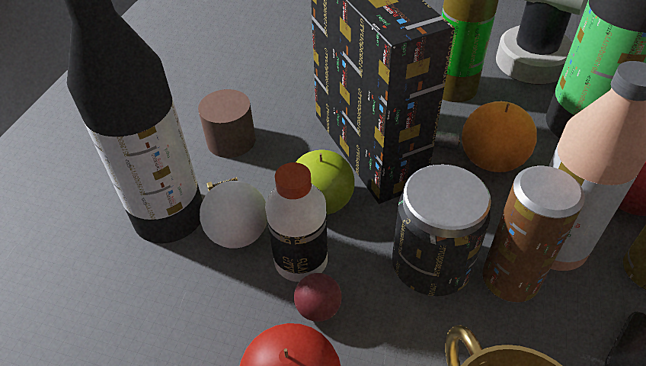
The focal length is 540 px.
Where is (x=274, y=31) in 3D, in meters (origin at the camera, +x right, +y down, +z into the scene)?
(-0.072, -0.226, 0.810)

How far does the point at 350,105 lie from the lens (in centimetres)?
56.2

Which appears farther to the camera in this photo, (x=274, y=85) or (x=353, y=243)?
(x=274, y=85)

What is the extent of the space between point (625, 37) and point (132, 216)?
0.51 m

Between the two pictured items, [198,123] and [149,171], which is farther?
[198,123]

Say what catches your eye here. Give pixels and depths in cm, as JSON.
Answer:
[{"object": "cylinder", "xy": [227, 123], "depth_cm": 59.7}, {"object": "can", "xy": [532, 232], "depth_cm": 42.2}, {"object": "ball", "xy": [318, 296], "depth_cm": 46.6}, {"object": "bottle", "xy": [297, 223], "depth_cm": 45.8}]

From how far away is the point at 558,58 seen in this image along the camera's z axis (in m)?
0.69

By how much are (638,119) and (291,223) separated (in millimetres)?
278

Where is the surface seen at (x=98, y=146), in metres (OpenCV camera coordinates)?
(-0.192, -0.032, 0.464)

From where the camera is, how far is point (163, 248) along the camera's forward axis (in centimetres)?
55.2

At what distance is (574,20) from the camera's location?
0.81 m

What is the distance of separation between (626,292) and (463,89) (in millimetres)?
298

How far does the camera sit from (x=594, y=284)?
512 mm

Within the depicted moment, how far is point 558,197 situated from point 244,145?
1.156 ft

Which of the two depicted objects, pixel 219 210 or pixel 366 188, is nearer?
pixel 219 210

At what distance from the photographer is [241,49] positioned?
78.1cm

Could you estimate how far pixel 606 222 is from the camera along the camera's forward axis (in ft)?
1.55

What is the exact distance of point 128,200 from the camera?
0.51 meters
